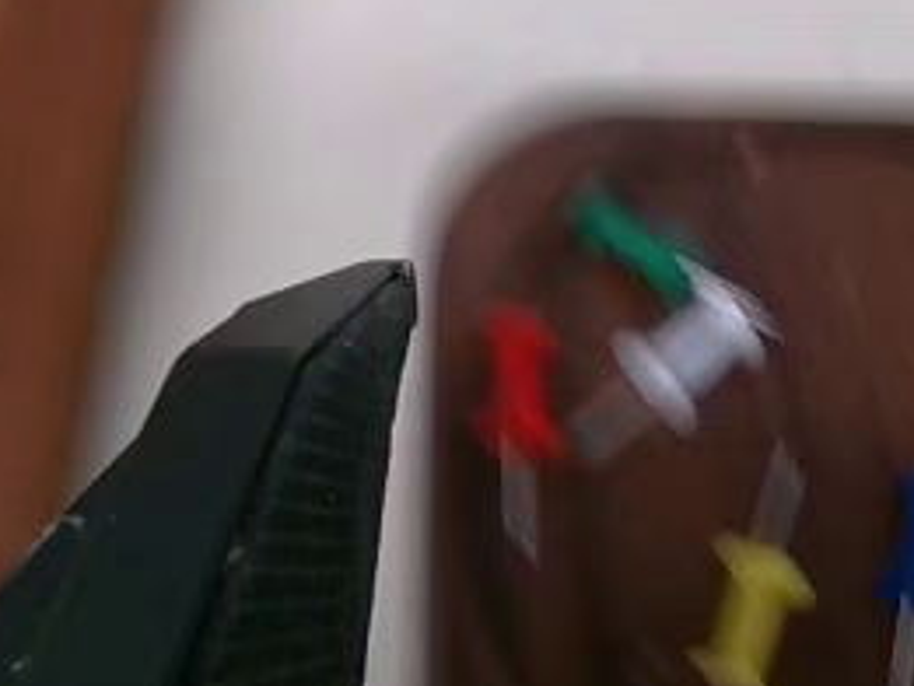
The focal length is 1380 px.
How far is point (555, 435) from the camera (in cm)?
13.9
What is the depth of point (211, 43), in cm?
16.4
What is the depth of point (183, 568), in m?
0.064
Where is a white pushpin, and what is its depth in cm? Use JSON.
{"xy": [723, 327], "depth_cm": 14.8}
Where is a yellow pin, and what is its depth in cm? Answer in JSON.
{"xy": [768, 582], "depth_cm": 13.6}
